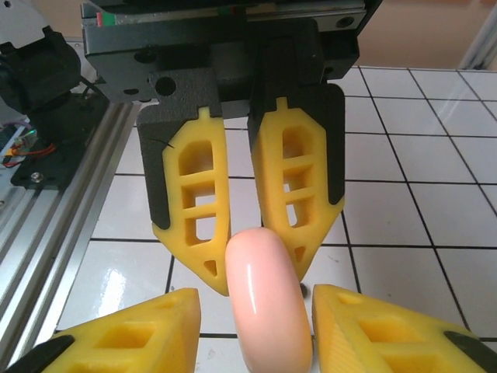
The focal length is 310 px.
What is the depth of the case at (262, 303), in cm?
8.6
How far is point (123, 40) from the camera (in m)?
0.088
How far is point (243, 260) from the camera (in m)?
0.088
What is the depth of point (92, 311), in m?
0.299
